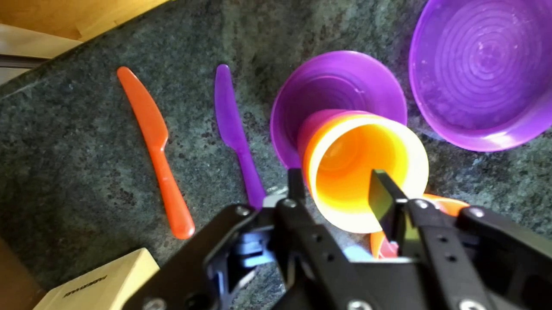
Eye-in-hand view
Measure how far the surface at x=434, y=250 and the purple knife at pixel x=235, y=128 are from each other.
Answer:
Approx. 23.7 centimetres.
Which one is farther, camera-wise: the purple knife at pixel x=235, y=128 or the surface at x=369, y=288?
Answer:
The purple knife at pixel x=235, y=128.
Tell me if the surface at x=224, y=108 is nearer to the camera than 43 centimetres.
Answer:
Yes.
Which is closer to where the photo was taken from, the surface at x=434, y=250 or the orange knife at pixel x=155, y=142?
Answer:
The surface at x=434, y=250.
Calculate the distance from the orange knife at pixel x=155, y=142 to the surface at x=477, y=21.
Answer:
Approx. 32.9 centimetres.
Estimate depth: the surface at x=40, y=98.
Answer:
Approx. 28.1 centimetres.
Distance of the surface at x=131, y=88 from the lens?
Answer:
Approx. 28.5 centimetres.
